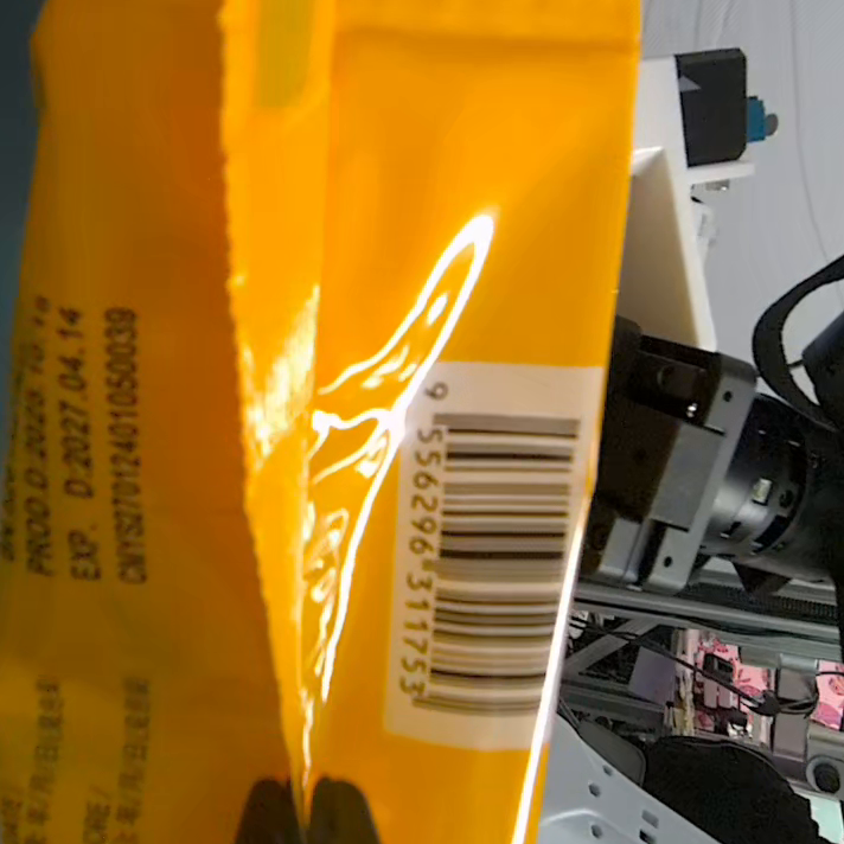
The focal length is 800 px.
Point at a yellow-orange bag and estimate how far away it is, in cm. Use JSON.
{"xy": [334, 186], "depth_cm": 7.8}
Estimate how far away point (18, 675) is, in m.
0.091
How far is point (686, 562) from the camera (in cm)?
23.7
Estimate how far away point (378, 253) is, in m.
0.080
